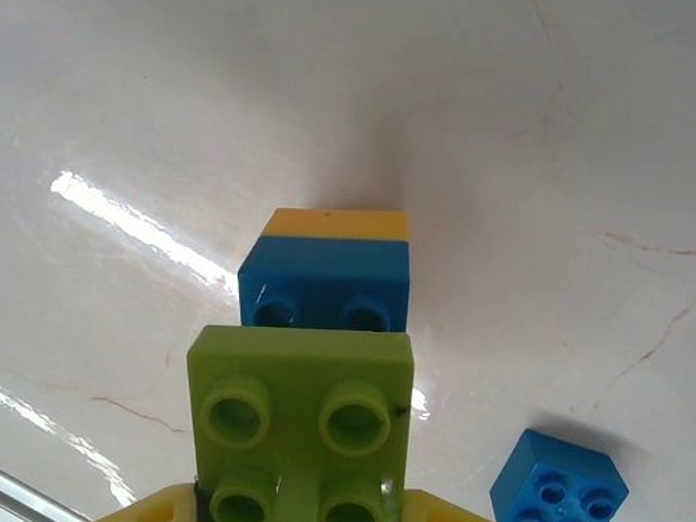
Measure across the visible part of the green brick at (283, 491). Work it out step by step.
Physical span ~ 3.0 cm
Edges: (199, 491), (401, 491)
Apparent span = 401 - 199 = 202 px
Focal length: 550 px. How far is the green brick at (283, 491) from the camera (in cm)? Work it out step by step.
Distance = focal length * physical span / apparent span = 550 * 3.0 / 202 = 8.2 cm
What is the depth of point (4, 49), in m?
0.17
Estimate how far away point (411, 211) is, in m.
0.17
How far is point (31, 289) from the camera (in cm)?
20.4
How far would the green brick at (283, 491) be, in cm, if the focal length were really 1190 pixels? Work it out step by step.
Distance = focal length * physical span / apparent span = 1190 * 3.0 / 202 = 17.7 cm
